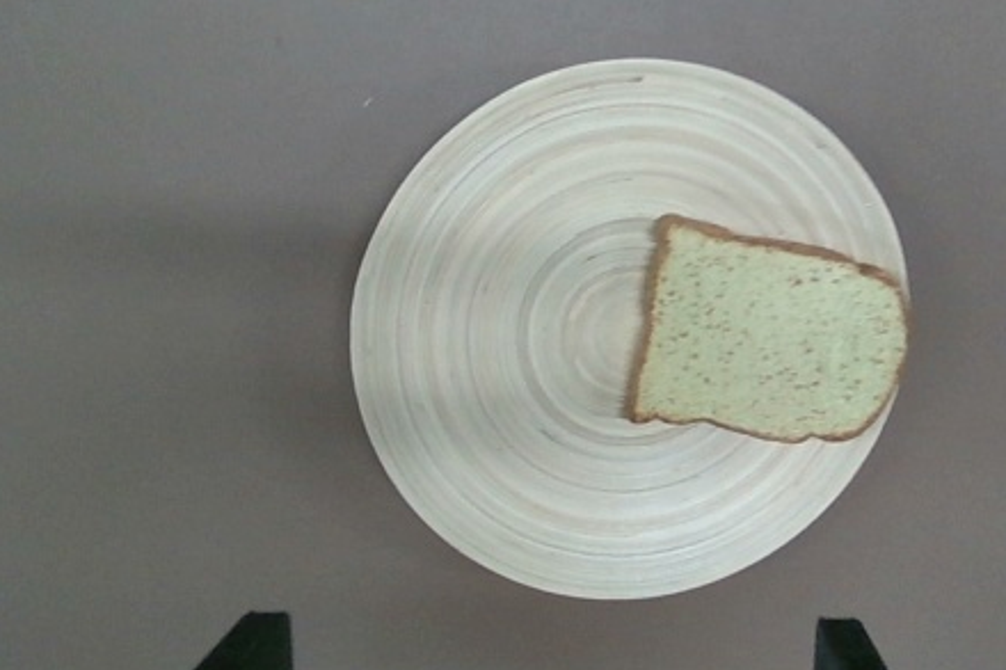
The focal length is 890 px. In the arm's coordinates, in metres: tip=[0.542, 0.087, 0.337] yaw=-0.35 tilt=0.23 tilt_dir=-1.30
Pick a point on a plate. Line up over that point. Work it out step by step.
Plate: at (501, 280)
Spot straight below the gripper: (510, 257)
Error right in the picture ≈ -0.006 m
Error up in the picture ≈ -0.013 m
Picture right, in the arm's axes = (cos(yaw), sin(yaw)) = (cos(-0.35), sin(-0.35)) = (0.939, -0.343)
Picture up, in the arm's axes = (-sin(yaw), cos(yaw)) = (0.343, 0.939)
Move = error right × picture right + error up × picture up = -0.006 × (0.939, -0.343) + (-0.013) × (0.343, 0.939) = (-0.010, -0.010) m
Goal = tip + move = (0.542, 0.087) + (-0.010, -0.010) = (0.532, 0.077) m
Distance to move = √((-0.010)² + (-0.010)²) = 0.014 m
Lined up before moving (within 0.02 m)? 0.014 < 0.02, so yes
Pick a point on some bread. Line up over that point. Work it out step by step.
Bread: at (771, 337)
Spot straight below the gripper: (510, 257)
Error right in the picture ≈ 0.136 m
Error up in the picture ≈ -0.046 m
Picture right, in the arm's axes = (cos(yaw), sin(yaw)) = (cos(-0.35), sin(-0.35)) = (0.939, -0.343)
Picture up, in the arm's axes = (-sin(yaw), cos(yaw)) = (0.343, 0.939)
Move = error right × picture right + error up × picture up = 0.136 × (0.939, -0.343) + (-0.046) × (0.343, 0.939) = (0.112, -0.090) m
Goal = tip + move = (0.542, 0.087) + (0.112, -0.090) = (0.654, -0.003) m
Distance to move = √(0.112² + (-0.090)²) = 0.144 m
Lined up before moving (within 0.02 m)? 0.144 ≥ 0.02, so no
